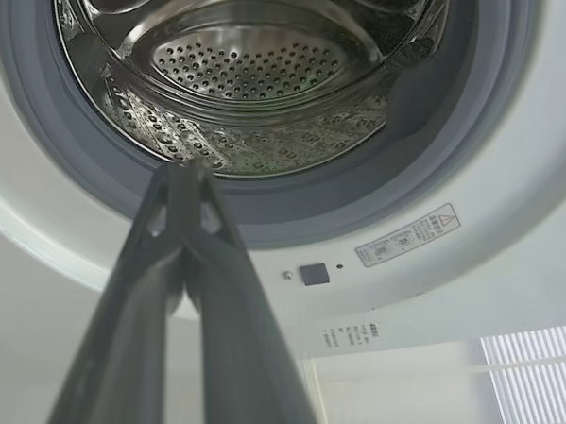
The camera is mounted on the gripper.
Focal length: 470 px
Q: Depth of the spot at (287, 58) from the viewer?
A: 28.2 in.
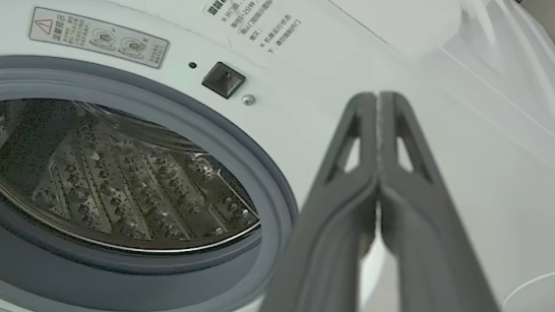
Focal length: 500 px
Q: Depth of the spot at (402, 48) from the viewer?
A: 12.2 in.
